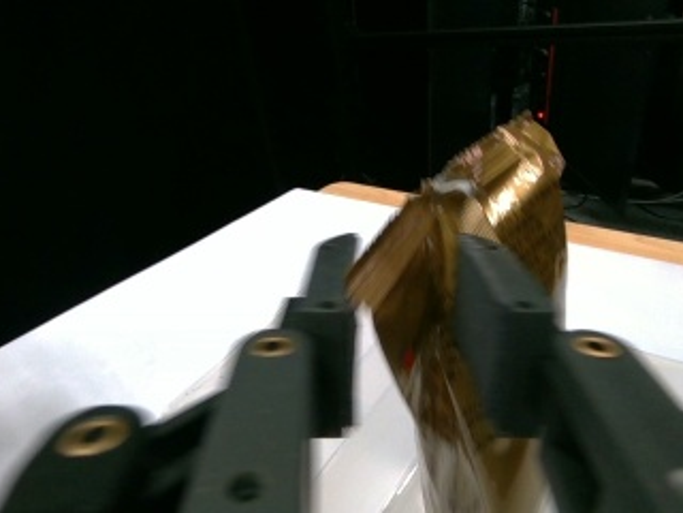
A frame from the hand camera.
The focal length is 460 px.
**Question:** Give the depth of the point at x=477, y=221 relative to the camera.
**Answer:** 4.2 in from the camera.

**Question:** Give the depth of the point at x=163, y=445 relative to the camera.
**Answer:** 2.7 in from the camera.

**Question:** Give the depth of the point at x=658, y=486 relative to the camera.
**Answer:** 1.8 in from the camera.

